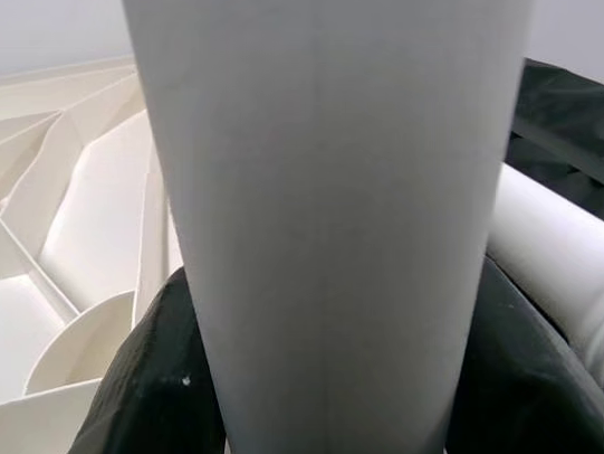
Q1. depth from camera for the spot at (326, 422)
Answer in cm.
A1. 5.7 centimeters

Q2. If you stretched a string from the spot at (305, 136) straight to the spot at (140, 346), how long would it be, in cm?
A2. 3.6 centimeters

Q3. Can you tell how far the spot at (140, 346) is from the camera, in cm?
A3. 6.1 centimeters

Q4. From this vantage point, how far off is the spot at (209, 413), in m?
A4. 0.061 meters

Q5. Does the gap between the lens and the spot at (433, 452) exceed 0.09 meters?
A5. no

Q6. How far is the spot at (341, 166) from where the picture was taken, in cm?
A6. 5.1 centimeters

